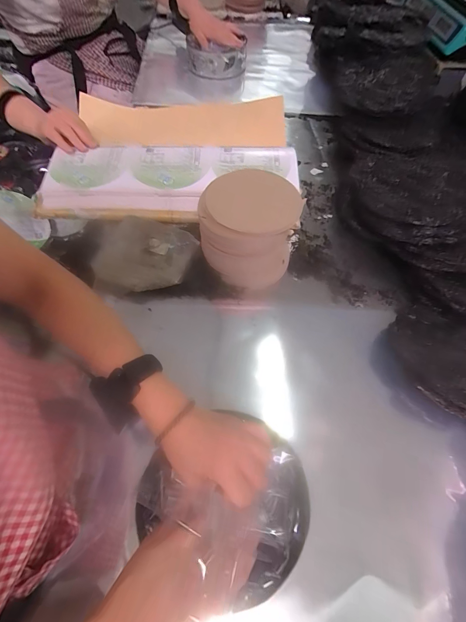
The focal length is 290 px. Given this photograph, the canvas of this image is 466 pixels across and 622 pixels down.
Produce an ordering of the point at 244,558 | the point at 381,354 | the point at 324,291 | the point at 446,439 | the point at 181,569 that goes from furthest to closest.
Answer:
the point at 324,291 → the point at 381,354 → the point at 446,439 → the point at 244,558 → the point at 181,569

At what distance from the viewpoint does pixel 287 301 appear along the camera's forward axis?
513mm

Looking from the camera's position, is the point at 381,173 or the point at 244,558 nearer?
the point at 244,558

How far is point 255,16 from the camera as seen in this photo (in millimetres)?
1010

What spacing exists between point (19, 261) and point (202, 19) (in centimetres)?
94.6

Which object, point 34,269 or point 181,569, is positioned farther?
point 34,269

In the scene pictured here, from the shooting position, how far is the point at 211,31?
2.729ft

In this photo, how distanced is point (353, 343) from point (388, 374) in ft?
0.22

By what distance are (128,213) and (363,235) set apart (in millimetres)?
453

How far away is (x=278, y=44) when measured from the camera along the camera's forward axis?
0.98 meters

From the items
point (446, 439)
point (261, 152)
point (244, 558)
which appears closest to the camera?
point (244, 558)

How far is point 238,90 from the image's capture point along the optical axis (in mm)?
872

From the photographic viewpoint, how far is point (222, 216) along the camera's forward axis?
425mm

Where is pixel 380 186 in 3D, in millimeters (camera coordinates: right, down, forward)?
(270, -227, 537)

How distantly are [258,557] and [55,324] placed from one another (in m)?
0.31

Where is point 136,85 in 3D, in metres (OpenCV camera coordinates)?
(-0.283, -0.661, 0.865)

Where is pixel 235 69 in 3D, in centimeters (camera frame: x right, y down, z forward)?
(0.7, -68.9, 84.3)

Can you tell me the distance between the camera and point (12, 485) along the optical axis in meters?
0.23

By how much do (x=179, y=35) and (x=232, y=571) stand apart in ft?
4.14

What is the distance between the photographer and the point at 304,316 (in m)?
0.50

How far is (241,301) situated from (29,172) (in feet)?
2.59

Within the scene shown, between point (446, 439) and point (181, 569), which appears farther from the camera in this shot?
point (446, 439)

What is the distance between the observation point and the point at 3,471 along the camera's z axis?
21.8 centimetres
